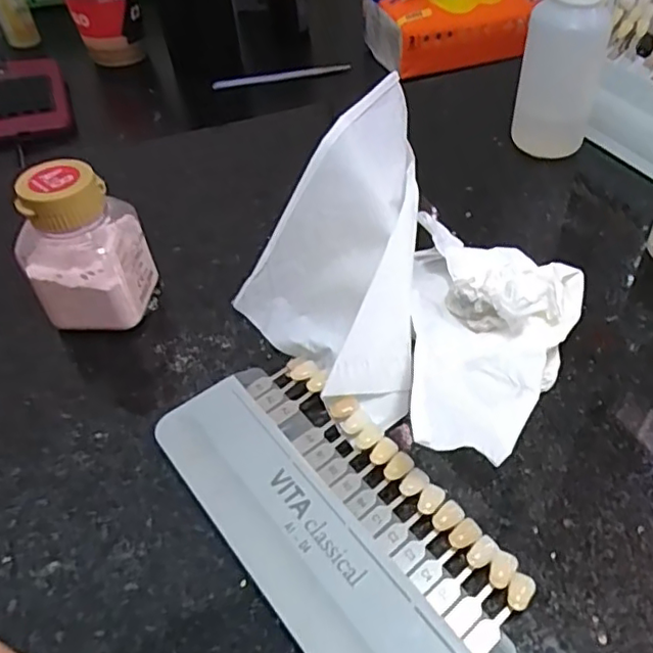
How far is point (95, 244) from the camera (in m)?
0.250
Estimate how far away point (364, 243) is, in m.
0.225
